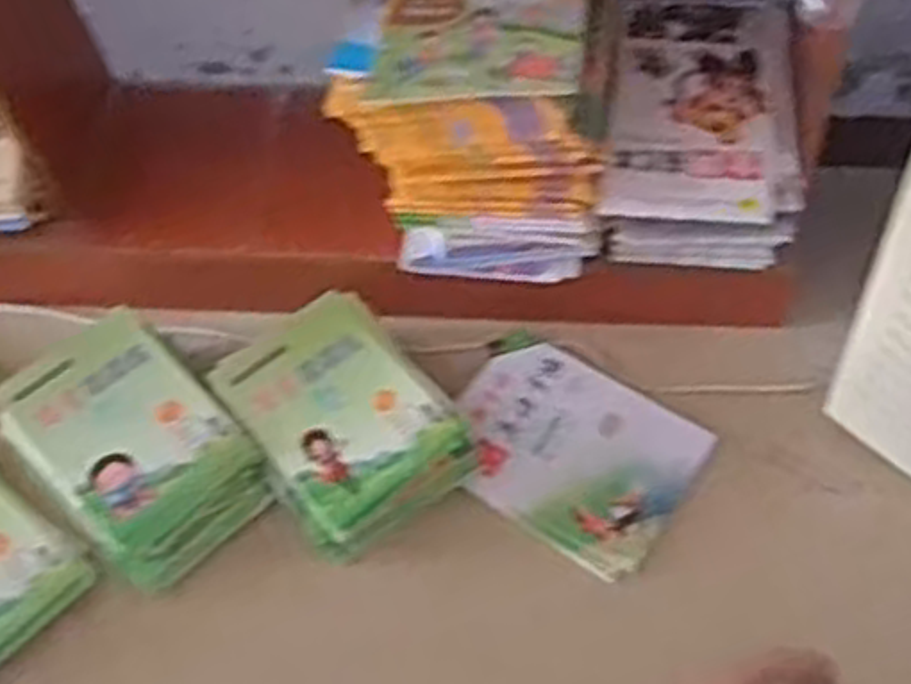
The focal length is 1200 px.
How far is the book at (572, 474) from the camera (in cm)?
150.8
